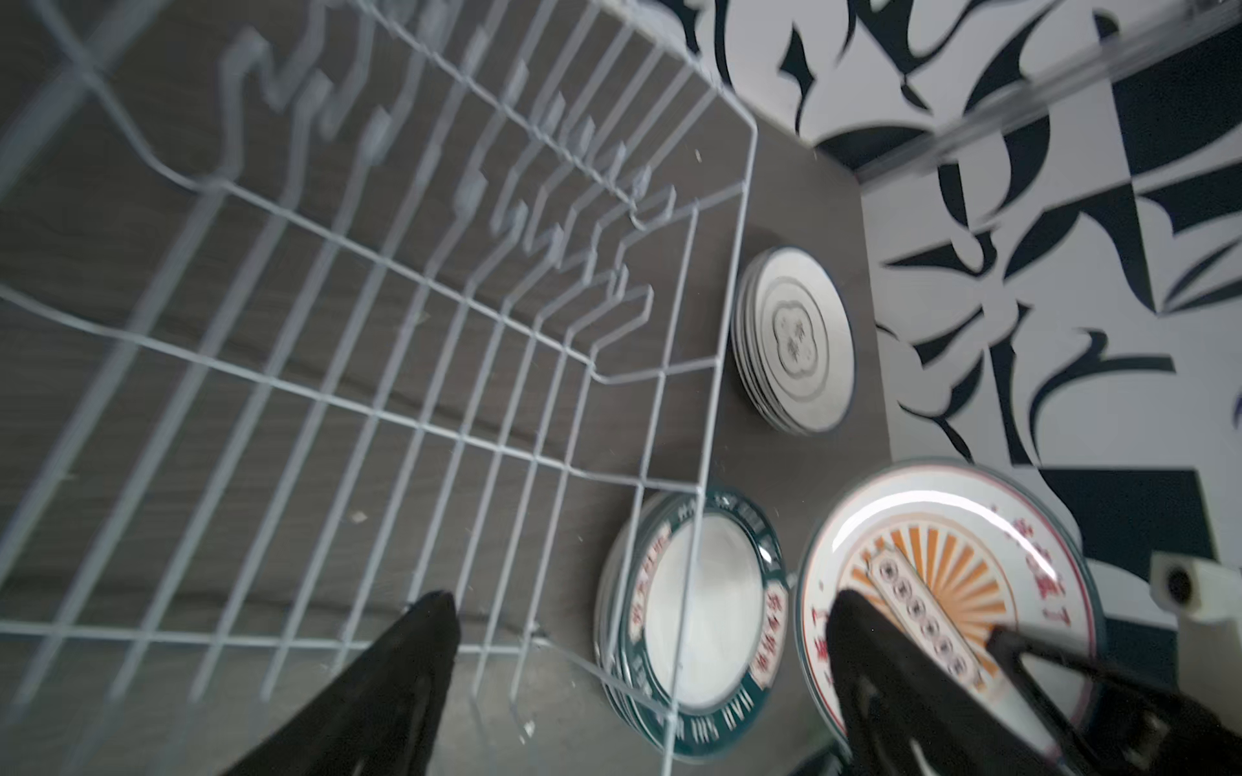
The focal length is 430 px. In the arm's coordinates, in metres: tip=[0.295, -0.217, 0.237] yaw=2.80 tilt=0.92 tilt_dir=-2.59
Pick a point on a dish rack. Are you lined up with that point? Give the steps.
Dish rack: at (398, 305)
Going straight down, the gripper lands at: (402, 523)
Offset right in the picture ~ -0.014 m
Offset up in the picture ~ 0.127 m
Picture right, in the arm's axes = (cos(yaw), sin(yaw)) = (cos(2.80), sin(2.80)) = (-0.942, 0.335)
Picture up, in the arm's axes = (-sin(yaw), cos(yaw)) = (-0.335, -0.942)
Move = offset right * picture right + offset up * picture up = -0.014 * (-0.942, 0.335) + 0.127 * (-0.335, -0.942) = (-0.029, -0.124) m
Target = tip + move = (0.295, -0.217) + (-0.029, -0.124) = (0.266, -0.341) m
Distance to move = sqrt((-0.029)**2 + (-0.124)**2) = 0.127 m
Lined up (within 0.02 m)? 0.127 >= 0.02, so no
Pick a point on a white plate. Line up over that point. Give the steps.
White plate: at (938, 535)
Going straight down, the gripper lands at: (402, 523)
Offset right in the picture ~ 0.267 m
Offset up in the picture ~ -0.010 m
Picture right, in the arm's axes = (cos(yaw), sin(yaw)) = (cos(2.80), sin(2.80)) = (-0.942, 0.335)
Picture up, in the arm's axes = (-sin(yaw), cos(yaw)) = (-0.335, -0.942)
Move = offset right * picture right + offset up * picture up = 0.267 * (-0.942, 0.335) + (-0.010) * (-0.335, -0.942) = (-0.248, 0.099) m
Target = tip + move = (0.295, -0.217) + (-0.248, 0.099) = (0.047, -0.118) m
Distance to move = sqrt((-0.248)**2 + 0.099**2) = 0.267 m
Lined up to begin with (within 0.02 m)? 0.267 >= 0.02, so no
